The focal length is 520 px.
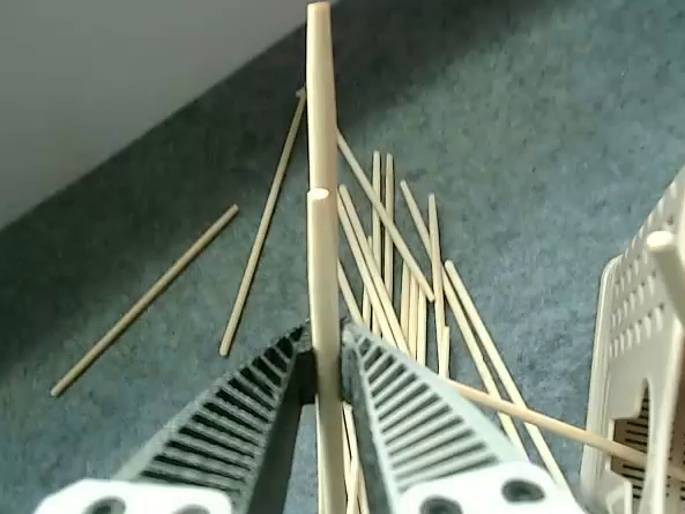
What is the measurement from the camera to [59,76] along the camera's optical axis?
1.167 ft

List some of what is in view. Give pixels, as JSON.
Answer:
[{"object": "basket", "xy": [645, 362]}]

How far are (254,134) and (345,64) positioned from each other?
8.8 centimetres

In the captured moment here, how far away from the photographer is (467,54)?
1.210 feet

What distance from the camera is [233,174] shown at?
40.0cm

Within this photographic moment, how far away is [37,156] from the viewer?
0.41 meters

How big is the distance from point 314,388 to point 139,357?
29.0 cm

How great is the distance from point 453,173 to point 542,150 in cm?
5.8

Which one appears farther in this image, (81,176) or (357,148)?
(81,176)

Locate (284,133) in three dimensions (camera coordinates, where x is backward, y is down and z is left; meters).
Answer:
(-0.396, -0.094, 0.044)

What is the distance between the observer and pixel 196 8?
36.0 centimetres

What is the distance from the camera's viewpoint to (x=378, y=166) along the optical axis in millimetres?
366

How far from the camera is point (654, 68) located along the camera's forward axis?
32.9cm

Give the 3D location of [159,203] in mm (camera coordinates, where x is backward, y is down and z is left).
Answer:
(-413, -42, 143)

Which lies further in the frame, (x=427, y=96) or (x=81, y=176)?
(x=81, y=176)

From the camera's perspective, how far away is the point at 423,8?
1.273 feet

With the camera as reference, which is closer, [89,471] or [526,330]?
[526,330]

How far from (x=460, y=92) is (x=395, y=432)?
0.31 meters
